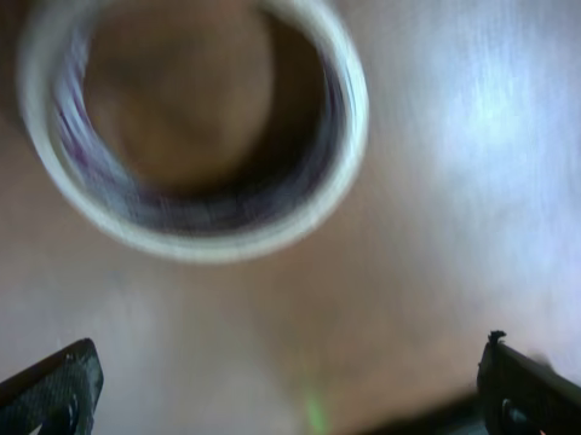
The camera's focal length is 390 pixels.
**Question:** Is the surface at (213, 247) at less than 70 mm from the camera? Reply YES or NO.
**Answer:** NO

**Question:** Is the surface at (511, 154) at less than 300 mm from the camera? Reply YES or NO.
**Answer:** YES

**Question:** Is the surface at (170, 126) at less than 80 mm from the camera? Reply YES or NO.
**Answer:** NO

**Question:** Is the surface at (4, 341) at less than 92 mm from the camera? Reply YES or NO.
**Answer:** NO

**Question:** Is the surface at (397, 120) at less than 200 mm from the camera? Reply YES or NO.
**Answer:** YES

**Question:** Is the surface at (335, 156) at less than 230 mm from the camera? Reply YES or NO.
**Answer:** YES

